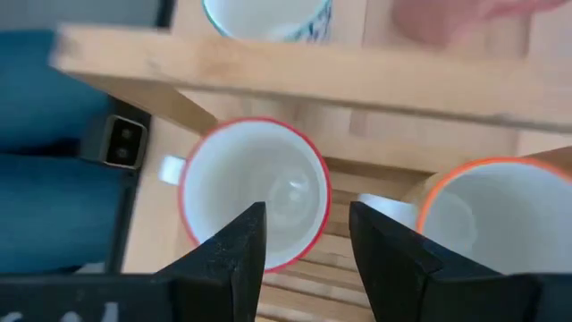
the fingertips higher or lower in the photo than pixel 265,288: higher
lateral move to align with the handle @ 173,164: left 76 mm
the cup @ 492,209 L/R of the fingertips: right
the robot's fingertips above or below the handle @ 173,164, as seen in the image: below
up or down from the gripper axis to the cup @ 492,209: down
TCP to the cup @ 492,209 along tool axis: 74 mm
